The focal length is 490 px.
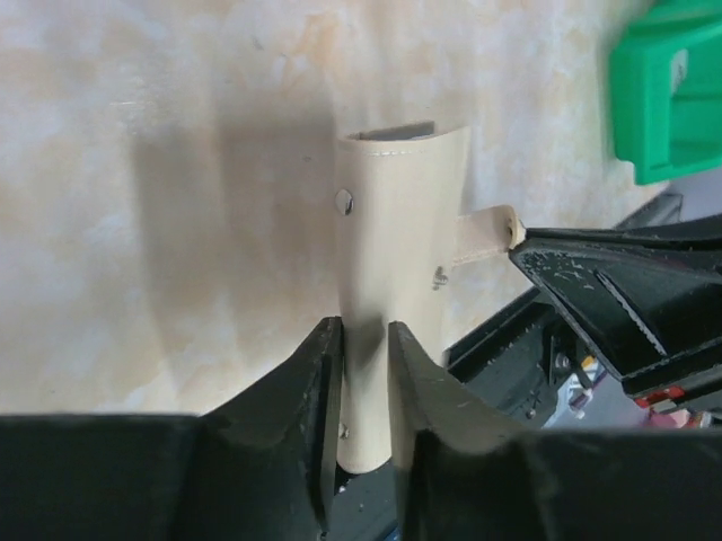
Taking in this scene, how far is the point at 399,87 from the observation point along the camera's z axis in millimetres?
226

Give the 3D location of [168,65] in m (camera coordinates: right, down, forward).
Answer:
(-0.060, -0.064, 0.150)

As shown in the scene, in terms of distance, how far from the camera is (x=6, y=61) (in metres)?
0.122

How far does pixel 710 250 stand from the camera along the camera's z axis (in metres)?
0.201

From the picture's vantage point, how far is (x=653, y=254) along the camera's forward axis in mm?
197

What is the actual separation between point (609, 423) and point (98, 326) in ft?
2.061

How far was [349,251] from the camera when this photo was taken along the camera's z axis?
0.440ft

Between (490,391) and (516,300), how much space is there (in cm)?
7.0

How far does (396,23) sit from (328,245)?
0.104 m

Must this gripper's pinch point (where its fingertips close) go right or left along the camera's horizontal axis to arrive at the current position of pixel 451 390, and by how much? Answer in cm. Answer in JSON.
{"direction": "right", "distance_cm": 1.7}

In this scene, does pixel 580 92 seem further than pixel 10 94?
Yes

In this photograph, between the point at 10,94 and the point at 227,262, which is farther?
the point at 227,262

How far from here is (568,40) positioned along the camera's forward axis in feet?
1.097

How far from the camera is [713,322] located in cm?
19.7

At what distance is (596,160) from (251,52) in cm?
34.4

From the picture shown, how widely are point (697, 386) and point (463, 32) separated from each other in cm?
20.0

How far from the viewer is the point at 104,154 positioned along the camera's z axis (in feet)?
0.468

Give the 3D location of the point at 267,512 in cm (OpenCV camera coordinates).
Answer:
(-0.8, 2.0, 4.0)

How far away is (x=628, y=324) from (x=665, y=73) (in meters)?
0.259

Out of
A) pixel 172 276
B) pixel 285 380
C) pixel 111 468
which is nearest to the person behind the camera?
pixel 111 468

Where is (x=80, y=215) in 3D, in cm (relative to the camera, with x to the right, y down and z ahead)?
(-8.2, -1.6, 14.2)

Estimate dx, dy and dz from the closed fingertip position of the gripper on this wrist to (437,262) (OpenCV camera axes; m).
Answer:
(0.026, -0.022, 0.015)

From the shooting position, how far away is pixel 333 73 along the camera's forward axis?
19.7 cm

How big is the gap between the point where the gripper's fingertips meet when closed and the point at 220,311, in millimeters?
62

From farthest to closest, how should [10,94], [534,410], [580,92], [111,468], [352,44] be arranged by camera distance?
[534,410]
[580,92]
[352,44]
[10,94]
[111,468]

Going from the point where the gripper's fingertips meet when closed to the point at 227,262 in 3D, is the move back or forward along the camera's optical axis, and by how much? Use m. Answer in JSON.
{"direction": "forward", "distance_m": 0.031}
